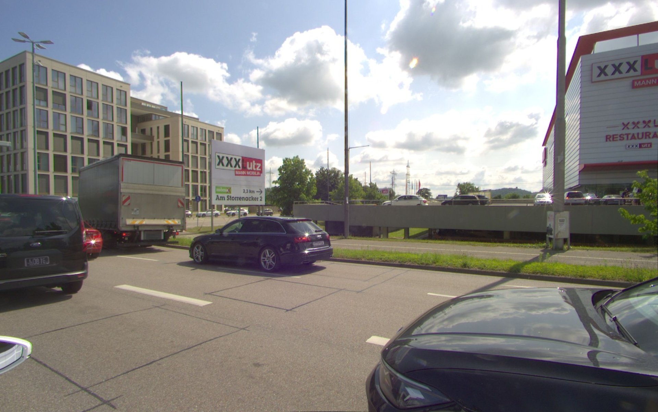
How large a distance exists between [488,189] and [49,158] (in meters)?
78.6

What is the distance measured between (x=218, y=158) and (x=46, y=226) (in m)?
17.5

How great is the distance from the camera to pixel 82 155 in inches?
2465

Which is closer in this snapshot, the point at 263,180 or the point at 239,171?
the point at 239,171

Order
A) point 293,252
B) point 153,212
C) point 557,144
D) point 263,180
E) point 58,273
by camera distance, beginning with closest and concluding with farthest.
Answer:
point 58,273 → point 293,252 → point 557,144 → point 153,212 → point 263,180

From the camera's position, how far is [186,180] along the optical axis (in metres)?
14.9

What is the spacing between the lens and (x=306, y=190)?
39243 millimetres

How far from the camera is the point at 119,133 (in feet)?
224

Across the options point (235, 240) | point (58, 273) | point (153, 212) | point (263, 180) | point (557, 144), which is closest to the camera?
point (58, 273)

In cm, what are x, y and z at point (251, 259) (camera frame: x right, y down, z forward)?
(-215, 124, 921)

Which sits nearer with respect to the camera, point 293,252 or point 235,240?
point 293,252

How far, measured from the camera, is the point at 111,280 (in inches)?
301

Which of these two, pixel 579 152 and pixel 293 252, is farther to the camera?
pixel 579 152

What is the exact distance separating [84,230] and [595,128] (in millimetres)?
72521

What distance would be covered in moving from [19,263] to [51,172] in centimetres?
6876

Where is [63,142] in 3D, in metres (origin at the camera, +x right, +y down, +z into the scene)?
(-47.40, -11.83, 59.92)

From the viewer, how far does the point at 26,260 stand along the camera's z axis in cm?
550

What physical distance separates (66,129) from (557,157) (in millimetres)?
75002

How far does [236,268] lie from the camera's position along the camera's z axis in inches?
377

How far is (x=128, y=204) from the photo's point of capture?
1309cm

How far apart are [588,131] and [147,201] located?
6913 cm

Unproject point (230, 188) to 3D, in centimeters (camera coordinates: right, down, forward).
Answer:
(-702, -160, 2385)

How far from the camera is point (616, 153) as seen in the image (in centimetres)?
5585
